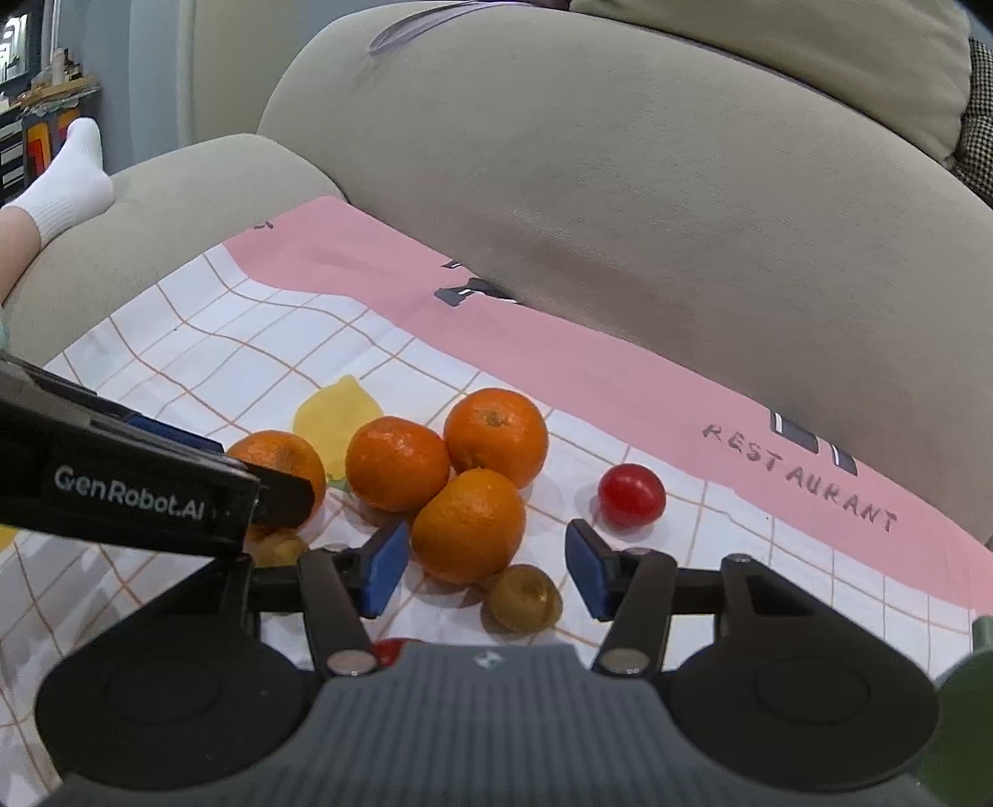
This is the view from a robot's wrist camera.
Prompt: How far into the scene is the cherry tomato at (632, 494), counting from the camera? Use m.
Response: 0.198 m.

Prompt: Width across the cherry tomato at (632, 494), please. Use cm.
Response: Something like 3.1 cm.

